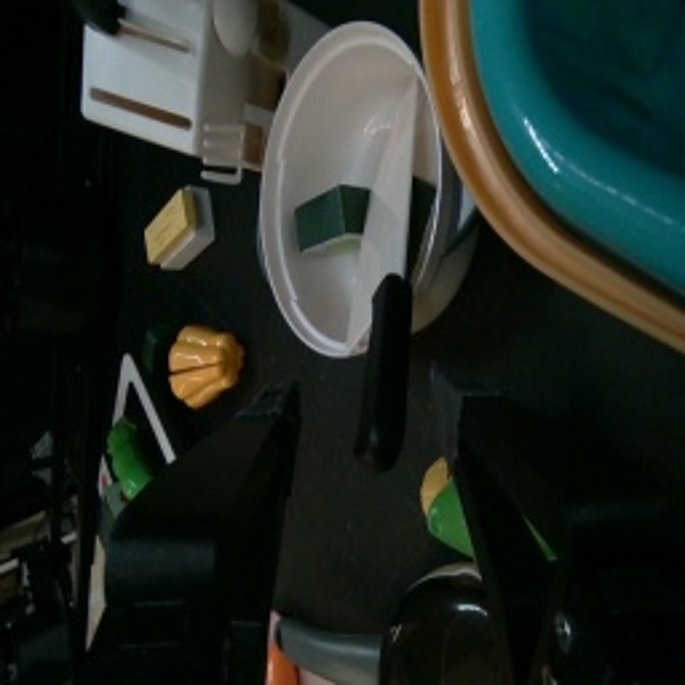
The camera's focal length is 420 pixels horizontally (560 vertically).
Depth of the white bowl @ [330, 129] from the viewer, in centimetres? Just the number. 22.2
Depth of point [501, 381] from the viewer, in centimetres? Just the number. 19.8
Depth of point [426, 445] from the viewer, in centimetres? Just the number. 22.9
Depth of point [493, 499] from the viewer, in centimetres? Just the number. 11.5
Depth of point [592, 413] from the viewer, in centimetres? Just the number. 17.1
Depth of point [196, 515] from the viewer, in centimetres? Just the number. 7.3
